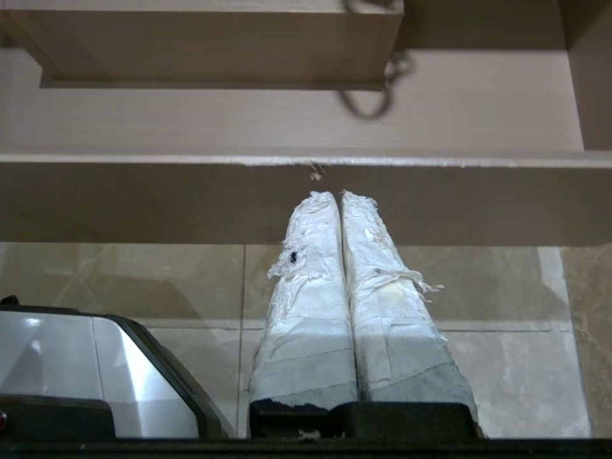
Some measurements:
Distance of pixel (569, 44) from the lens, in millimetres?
533 mm.
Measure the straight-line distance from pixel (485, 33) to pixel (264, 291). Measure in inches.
roughly 19.4 in
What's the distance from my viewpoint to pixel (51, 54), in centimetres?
Estimated at 46.7 cm.
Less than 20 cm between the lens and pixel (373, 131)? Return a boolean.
False
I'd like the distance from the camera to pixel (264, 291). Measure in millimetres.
About 688 mm.
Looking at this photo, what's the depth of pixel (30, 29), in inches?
Roughly 16.9 in.
